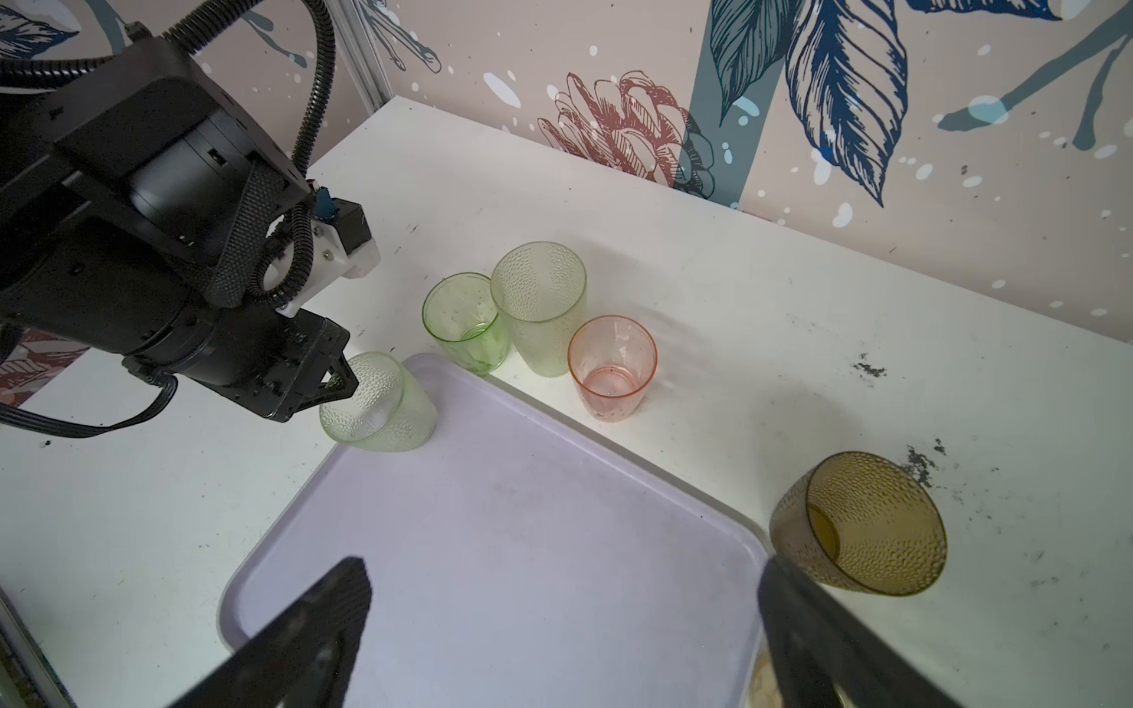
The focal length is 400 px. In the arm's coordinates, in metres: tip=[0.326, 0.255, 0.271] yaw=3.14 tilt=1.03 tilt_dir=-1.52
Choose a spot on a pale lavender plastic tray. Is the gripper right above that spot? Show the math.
Pale lavender plastic tray: at (564, 586)
Going straight down, the gripper lands at: (591, 601)
Gap right in the image ≈ -0.021 m
Gap up in the image ≈ 0.010 m
Image right, in the arm's axes = (cos(yaw), sin(yaw)) = (cos(3.14), sin(3.14)) = (-1.000, 0.002)
Image up, in the arm's axes = (-sin(yaw), cos(yaw)) = (-0.002, -1.000)
Move = gap right * image right + gap up * image up = -0.021 * (-1.000, 0.002) + 0.010 * (-0.002, -1.000) = (0.021, -0.010) m
New position = tip + move = (0.326, 0.255) + (0.021, -0.010) = (0.347, 0.245) m
Length of the move = sqrt(0.021^2 + (-0.010)^2) = 0.023 m
Lined up (within 0.02 m)? 0.023 >= 0.02, so no
